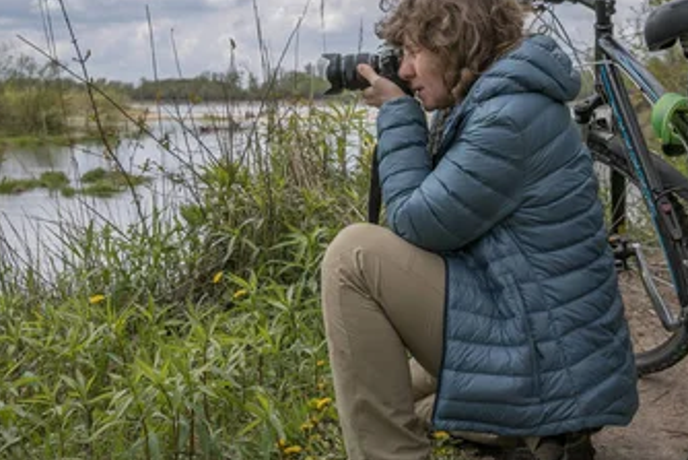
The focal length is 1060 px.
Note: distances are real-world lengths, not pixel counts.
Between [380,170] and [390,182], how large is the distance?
0.05 m

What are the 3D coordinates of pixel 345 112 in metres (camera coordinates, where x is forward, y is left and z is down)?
(4.95, -0.01, -0.55)

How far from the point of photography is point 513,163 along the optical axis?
84.8 inches

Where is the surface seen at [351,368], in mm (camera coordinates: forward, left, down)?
(2270, -16, 295)

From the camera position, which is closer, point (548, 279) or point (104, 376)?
point (548, 279)

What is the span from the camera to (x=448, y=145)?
2.29 meters

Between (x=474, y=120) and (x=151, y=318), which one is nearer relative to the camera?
(x=474, y=120)

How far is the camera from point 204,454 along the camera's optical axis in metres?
2.70

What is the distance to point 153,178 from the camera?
4.88 meters

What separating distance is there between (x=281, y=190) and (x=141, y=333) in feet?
3.38

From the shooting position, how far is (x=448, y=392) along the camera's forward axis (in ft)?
7.20

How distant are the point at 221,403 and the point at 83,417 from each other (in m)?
0.44

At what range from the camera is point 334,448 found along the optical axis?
2.71m

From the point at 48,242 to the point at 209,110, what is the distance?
3.16 ft

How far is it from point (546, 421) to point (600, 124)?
1.35m

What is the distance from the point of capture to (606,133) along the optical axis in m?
3.26

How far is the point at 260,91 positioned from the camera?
4808 millimetres

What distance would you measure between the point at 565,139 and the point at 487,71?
0.22 metres

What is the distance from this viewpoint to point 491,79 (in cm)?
217

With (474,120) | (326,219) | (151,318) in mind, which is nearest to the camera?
(474,120)

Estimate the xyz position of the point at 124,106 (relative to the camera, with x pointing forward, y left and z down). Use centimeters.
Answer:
(480, 100, -56)

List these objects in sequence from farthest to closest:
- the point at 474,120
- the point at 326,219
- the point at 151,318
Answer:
the point at 326,219, the point at 151,318, the point at 474,120

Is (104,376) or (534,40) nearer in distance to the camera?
(534,40)
